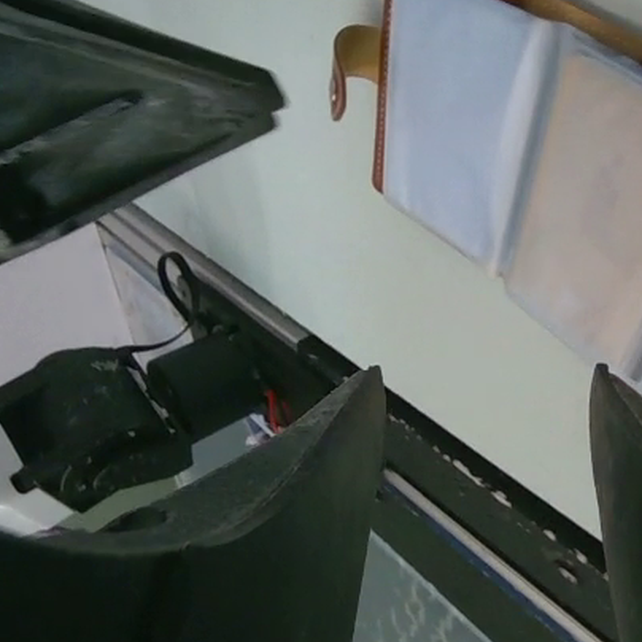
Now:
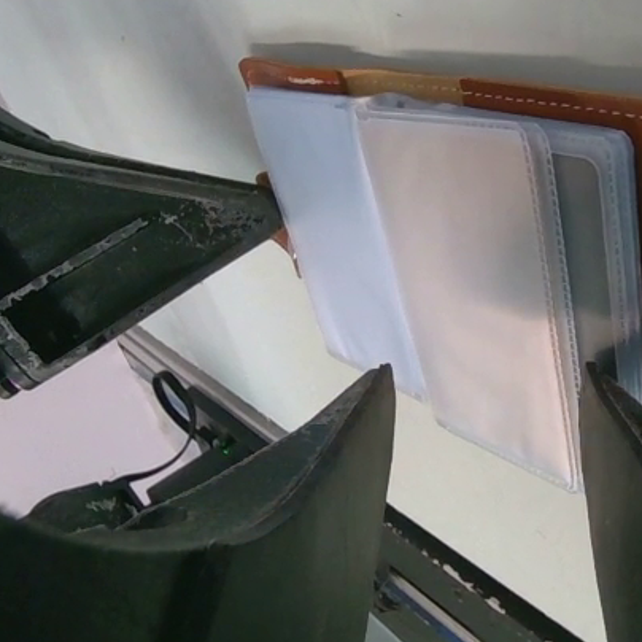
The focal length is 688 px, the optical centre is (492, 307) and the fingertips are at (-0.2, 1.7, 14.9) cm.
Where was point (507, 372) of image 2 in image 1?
[606, 283]
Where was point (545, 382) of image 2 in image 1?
out of view
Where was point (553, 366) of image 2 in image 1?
out of view
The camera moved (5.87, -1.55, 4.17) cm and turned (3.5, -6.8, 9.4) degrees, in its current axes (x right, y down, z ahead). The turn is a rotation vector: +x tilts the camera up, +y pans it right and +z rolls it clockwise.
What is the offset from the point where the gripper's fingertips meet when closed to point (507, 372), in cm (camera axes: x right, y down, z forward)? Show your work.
In image 1: (606, 283)
Lens distortion: small
Without the rotation = (606, 283) rotated by (-3.5, 6.8, -9.4) degrees = (689, 299)
Parallax in x = 689 - 507 = 182 px
Pixels from centre = 689 - 492 = 197 px
Depth = (focal length * move right - pixels from centre * move ahead) / parallax = (688 * 5.87 - 197 * 4.17) / 182 = (4038.56 - 821.49) / 182 = 3217.07 / 182 = 17.7 cm
Right of the camera = (x - centre x) * depth / focal length = (507 - 492) * 17.7 / 688 = 0.4 cm
Down from the camera = (y - centre y) * depth / focal length = (372 - 307) * 17.7 / 688 = 1.7 cm
Offset = (right, down, depth) - fingertips = (0.4, 1.7, 17.7) - (-0.2, 1.7, 14.9) = (0.6, 0.0, 2.8) cm
Between the fingers? no
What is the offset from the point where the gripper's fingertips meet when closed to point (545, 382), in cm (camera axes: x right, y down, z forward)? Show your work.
In image 1: out of view, so can't triangulate
Estimated depth: about 16.0 cm
Right of the camera = (x - centre x) * depth / focal length = (545 - 492) * 16.0 / 688 = 1.2 cm
Down from the camera = (y - centre y) * depth / focal length = (382 - 307) * 16.0 / 688 = 1.7 cm
Offset = (right, down, depth) - fingertips = (1.2, 1.7, 16.0) - (-0.2, 1.7, 14.9) = (1.4, 0.0, 1.1) cm
Between the fingers? maybe
